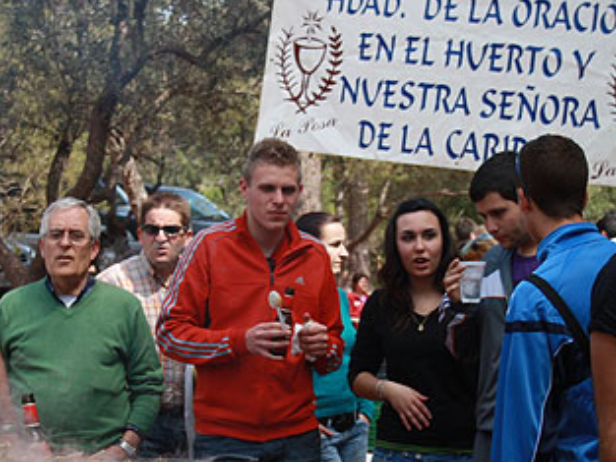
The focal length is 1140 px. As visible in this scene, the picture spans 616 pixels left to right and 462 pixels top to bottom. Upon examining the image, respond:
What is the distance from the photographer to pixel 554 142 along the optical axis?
3.25 metres

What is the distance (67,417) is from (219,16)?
36.4 feet

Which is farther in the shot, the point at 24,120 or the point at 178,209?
the point at 24,120

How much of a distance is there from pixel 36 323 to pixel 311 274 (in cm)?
121

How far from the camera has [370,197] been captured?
29211 mm

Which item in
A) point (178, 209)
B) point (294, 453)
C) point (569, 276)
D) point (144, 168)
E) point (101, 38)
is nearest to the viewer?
point (569, 276)

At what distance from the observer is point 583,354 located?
2.95m

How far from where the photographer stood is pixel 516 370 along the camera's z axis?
295 centimetres

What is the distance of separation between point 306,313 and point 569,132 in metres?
2.22

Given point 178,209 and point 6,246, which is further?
point 6,246

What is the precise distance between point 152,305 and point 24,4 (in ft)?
32.8

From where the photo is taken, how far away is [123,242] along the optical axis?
59.7 ft

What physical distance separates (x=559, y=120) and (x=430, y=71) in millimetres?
733

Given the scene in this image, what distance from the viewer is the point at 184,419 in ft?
18.1

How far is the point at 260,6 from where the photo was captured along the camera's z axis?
586 inches

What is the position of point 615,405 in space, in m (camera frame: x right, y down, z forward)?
(0.72, 0.41, 2.66)

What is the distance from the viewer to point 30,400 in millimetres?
4455

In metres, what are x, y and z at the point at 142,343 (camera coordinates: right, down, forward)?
(-0.72, 0.49, 4.93)

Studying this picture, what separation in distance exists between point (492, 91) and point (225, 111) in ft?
35.4

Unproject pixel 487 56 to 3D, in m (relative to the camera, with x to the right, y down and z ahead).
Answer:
(0.95, -0.93, 6.07)

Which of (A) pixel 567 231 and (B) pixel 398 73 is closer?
(A) pixel 567 231

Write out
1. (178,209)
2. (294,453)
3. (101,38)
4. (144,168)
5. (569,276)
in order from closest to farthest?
1. (569,276)
2. (294,453)
3. (178,209)
4. (101,38)
5. (144,168)

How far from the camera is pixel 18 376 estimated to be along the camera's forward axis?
4.73 metres
